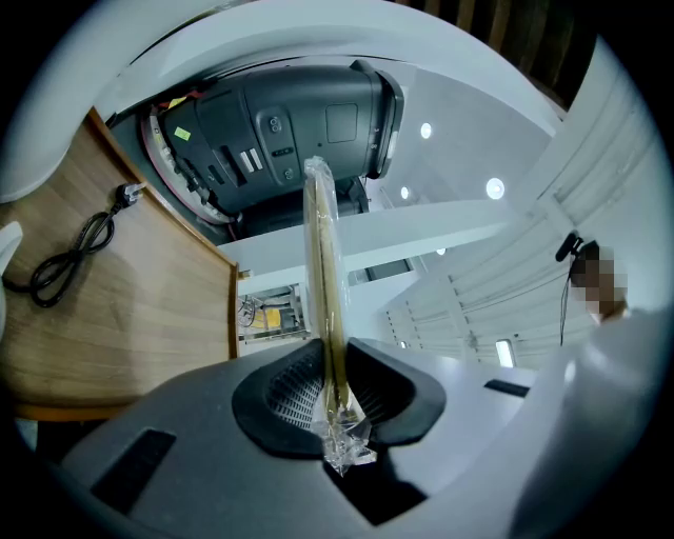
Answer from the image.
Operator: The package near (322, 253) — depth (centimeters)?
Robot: About 11.1 cm
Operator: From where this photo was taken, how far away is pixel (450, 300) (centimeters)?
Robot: About 239.3 cm
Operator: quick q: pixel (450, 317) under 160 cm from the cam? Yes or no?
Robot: No
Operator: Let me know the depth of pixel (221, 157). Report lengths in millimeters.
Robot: About 461 mm
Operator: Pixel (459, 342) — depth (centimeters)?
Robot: About 223.3 cm
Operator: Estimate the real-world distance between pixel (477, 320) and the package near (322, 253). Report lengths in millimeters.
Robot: About 2948 mm
